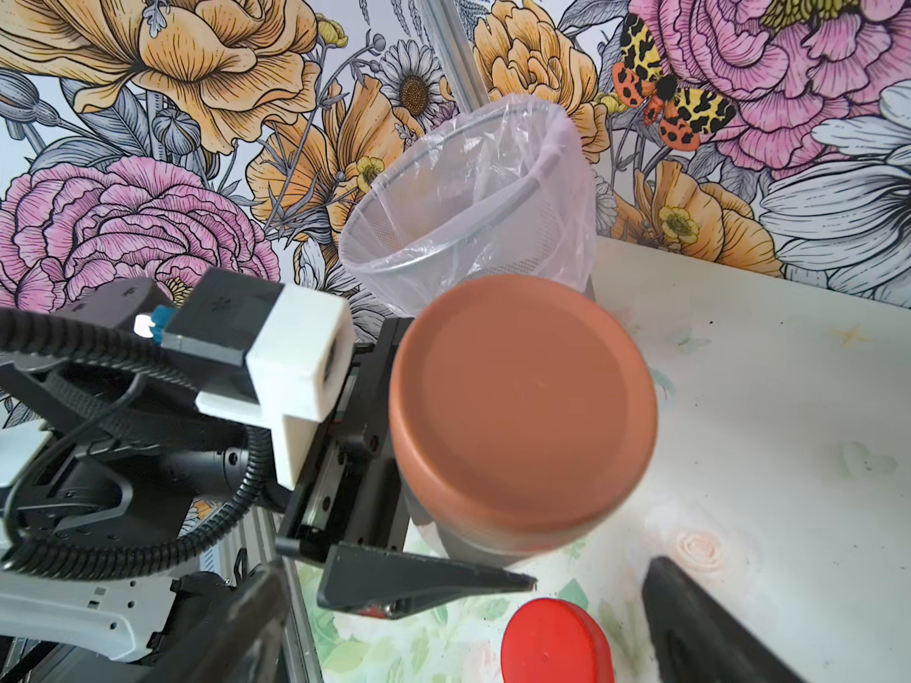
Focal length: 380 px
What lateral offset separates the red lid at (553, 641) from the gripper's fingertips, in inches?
2.2 inches right
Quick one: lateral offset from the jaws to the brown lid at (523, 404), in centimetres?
1.4 centimetres right
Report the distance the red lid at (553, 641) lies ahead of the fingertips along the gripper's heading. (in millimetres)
84 millimetres
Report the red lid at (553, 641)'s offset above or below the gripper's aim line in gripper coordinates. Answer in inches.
7.0 inches down
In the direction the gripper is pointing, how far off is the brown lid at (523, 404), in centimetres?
2.1 centimetres
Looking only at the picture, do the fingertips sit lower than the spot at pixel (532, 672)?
no
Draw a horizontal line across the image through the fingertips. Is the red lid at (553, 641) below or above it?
below
